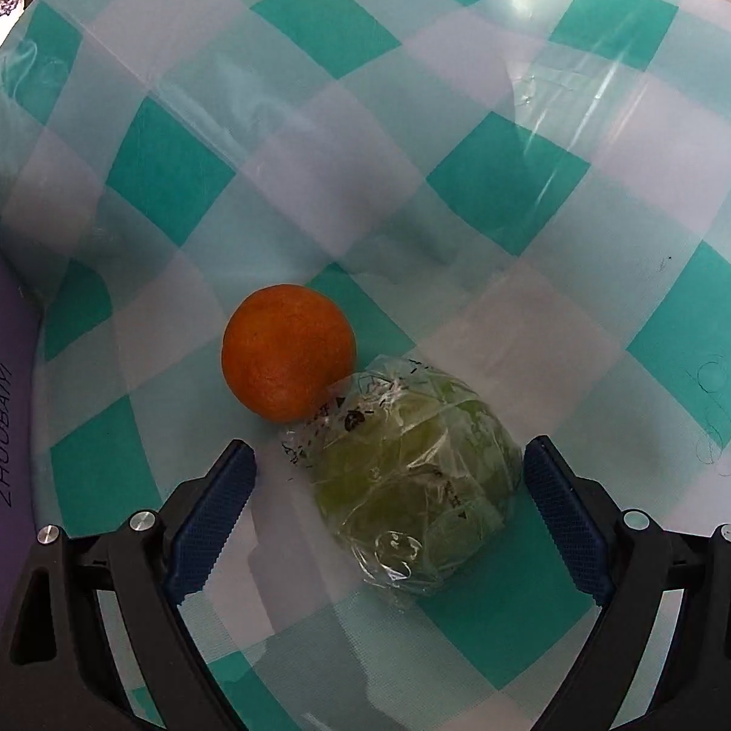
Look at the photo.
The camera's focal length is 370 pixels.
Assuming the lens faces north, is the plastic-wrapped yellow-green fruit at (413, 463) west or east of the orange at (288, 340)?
East
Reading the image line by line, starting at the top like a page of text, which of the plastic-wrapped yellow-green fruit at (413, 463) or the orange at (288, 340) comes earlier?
The orange
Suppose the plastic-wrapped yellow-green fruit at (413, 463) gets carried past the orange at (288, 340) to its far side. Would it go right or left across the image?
Left
